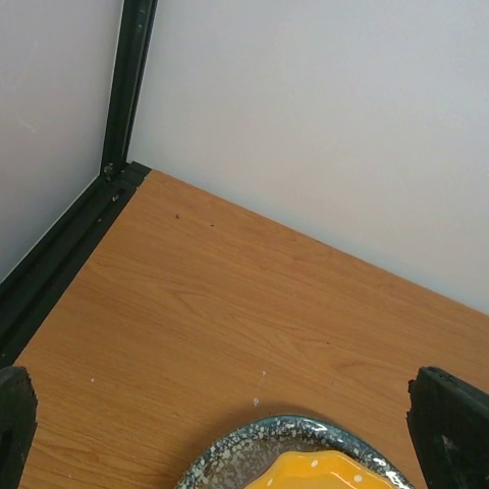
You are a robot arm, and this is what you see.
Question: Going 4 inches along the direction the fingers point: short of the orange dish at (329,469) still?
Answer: Yes

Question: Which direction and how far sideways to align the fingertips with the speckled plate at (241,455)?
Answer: 0.7 inches to the right

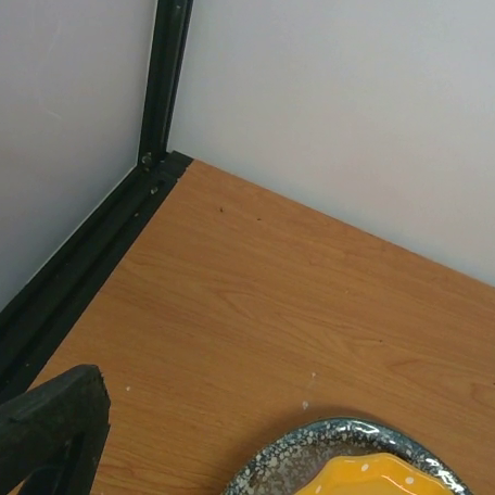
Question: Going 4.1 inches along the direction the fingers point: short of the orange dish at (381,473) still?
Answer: Yes

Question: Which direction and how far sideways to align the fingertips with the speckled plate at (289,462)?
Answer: 0.5 inches to the left

